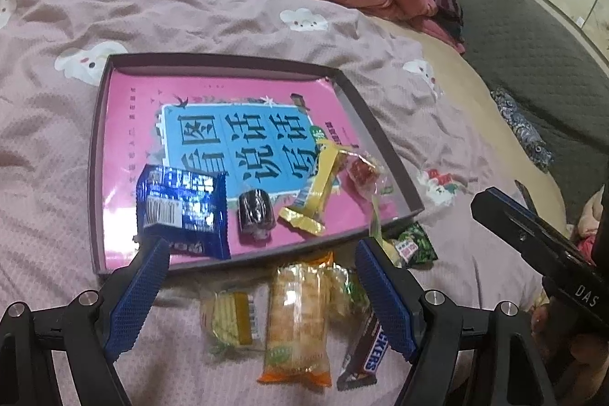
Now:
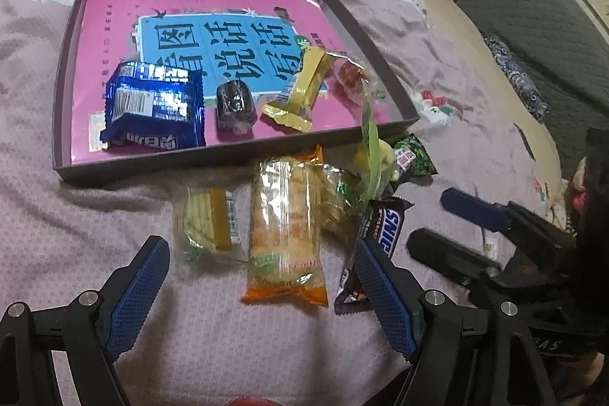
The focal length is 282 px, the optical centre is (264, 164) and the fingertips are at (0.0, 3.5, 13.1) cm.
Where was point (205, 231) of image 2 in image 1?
[230, 330]
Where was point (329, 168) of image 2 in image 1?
[338, 269]
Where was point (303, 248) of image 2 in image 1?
[313, 343]
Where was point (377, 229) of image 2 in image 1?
[375, 328]
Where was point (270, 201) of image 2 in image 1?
[285, 302]
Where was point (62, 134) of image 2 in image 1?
[97, 235]
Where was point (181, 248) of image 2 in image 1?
[208, 340]
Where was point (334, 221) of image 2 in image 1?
[340, 316]
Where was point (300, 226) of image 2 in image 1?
[311, 325]
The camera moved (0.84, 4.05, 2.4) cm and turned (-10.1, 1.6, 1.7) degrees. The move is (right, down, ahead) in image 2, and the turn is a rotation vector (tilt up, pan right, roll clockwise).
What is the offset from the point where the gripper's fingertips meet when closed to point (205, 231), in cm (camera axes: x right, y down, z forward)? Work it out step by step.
Match in image 1: (230, 330)
Lens distortion: too large to triangulate
Depth ≈ 14.5 cm
Right of the camera ≈ -3.2 cm
Down from the camera ≈ 3.6 cm
Offset = (right, down, depth) - fingertips = (-3.2, 3.6, 14.5) - (0.0, 3.5, 13.1) = (-3.2, 0.1, 1.4) cm
Between the fingers? maybe
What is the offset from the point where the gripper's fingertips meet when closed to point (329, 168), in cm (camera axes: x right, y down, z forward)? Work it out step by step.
Match in image 1: (338, 269)
Lens distortion: too large to triangulate
Depth ≈ 19.1 cm
Right of the camera = (x - centre x) * depth / focal length = (329 - 264) * 19.1 / 282 = 4.4 cm
Down from the camera = (y - centre y) * depth / focal length = (168 - 164) * 19.1 / 282 = 0.3 cm
Offset = (right, down, depth) - fingertips = (4.4, 0.3, 19.1) - (0.0, 3.5, 13.1) = (4.4, -3.2, 6.0) cm
Between the fingers? no
